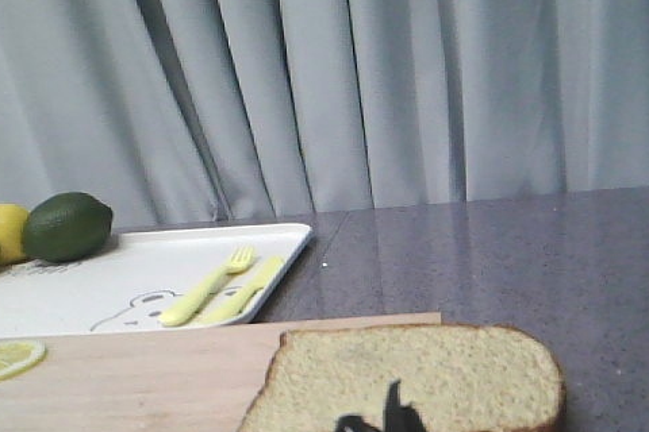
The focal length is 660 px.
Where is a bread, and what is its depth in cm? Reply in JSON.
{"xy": [484, 385], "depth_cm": 29.7}
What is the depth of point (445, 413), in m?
0.278
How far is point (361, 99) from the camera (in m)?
0.742
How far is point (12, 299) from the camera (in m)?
0.587
